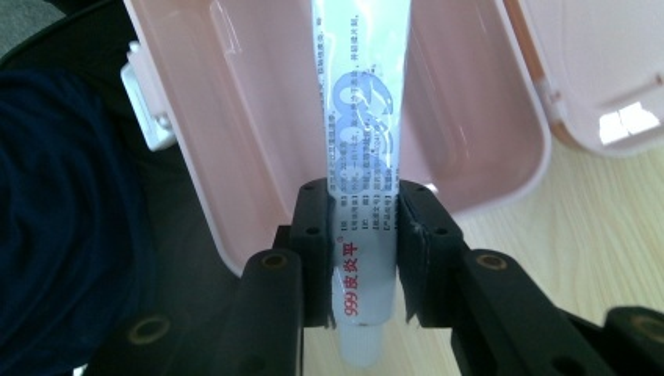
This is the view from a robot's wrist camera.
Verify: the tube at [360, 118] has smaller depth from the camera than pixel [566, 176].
yes

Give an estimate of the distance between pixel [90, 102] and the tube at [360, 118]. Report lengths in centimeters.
35.3 centimeters

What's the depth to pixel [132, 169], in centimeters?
33.3 centimeters

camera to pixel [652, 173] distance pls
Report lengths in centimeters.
25.9 centimeters

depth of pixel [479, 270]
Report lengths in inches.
2.6 inches

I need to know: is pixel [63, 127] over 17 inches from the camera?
no

